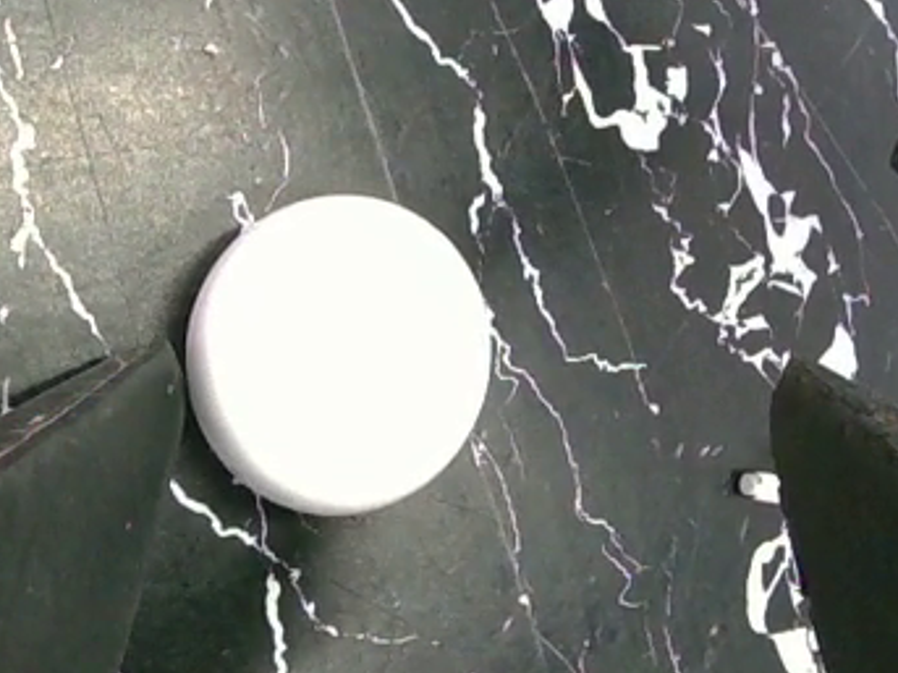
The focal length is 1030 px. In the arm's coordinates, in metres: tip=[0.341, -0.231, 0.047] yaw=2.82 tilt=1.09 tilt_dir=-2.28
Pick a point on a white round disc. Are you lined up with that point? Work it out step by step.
White round disc: pixel (339, 349)
Where the gripper would land, going straight down: (409, 377)
Error right in the image: about -0.012 m
Error up in the image: about 0.004 m
Image right, in the arm's axes = (cos(yaw), sin(yaw)) = (cos(2.82), sin(2.82)) = (-0.949, 0.316)
Image up, in the arm's axes = (-sin(yaw), cos(yaw)) = (-0.316, -0.949)
Move = error right * image right + error up * image up = -0.012 * (-0.949, 0.316) + 0.004 * (-0.316, -0.949) = (0.010, -0.008) m
Target = tip + move = (0.341, -0.231) + (0.010, -0.008) = (0.351, -0.239) m
Length of the move = sqrt(0.010^2 + (-0.008)^2) = 0.013 m
Lined up (within 0.02 m)? 0.013 < 0.02, so yes
